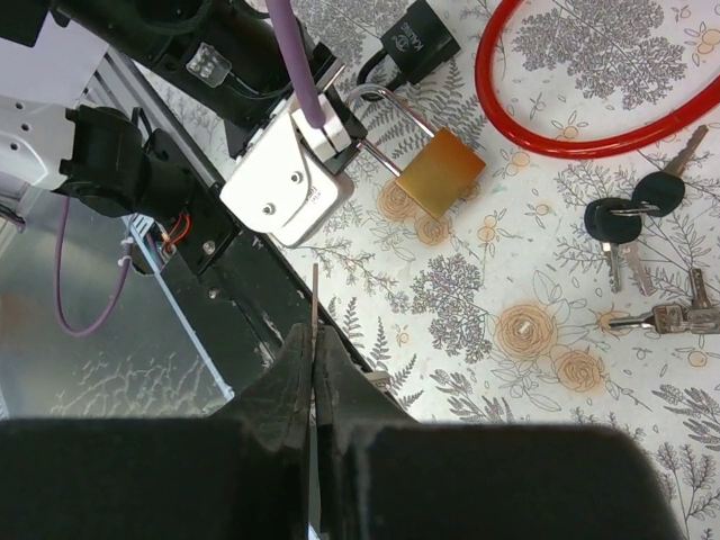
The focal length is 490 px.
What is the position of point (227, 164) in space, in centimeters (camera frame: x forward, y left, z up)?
(51.6, 14.3, 11.4)

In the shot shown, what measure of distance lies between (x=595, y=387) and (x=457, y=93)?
246mm

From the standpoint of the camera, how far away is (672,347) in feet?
1.026

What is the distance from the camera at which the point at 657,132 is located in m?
0.328

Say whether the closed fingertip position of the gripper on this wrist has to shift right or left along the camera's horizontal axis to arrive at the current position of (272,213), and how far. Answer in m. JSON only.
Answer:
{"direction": "left", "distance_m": 0.026}

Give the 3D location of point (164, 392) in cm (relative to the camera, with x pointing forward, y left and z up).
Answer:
(49.9, 20.8, -13.0)

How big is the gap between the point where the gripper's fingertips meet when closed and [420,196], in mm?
237

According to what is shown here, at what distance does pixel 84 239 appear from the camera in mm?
616

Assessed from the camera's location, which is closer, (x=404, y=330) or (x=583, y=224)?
(x=583, y=224)

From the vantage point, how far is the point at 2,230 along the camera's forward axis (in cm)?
72.9

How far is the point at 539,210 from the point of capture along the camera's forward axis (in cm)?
36.2

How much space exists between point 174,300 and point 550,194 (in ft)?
1.250

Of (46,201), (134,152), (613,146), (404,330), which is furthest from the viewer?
(46,201)

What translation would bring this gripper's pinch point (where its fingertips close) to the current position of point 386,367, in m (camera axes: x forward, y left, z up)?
(0.246, -0.034, -0.058)

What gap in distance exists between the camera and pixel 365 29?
1.515 ft

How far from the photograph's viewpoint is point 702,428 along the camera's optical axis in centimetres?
29.9

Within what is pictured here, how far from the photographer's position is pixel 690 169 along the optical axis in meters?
0.325

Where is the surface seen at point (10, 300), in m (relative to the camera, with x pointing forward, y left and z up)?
(0.680, 0.523, -0.046)

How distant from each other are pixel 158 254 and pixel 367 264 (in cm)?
27.0

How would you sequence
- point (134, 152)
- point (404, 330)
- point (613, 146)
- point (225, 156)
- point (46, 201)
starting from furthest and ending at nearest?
point (46, 201) > point (225, 156) > point (134, 152) > point (404, 330) > point (613, 146)

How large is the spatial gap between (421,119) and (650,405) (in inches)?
10.28

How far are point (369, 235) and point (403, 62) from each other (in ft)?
0.477

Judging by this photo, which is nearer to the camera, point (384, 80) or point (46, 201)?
point (384, 80)

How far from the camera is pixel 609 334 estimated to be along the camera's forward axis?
0.329 meters

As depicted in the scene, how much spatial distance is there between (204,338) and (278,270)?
0.109 m

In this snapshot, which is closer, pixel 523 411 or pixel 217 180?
pixel 523 411

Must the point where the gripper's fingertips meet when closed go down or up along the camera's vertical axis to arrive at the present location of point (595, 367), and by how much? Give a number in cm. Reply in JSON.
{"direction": "down", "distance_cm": 4.4}
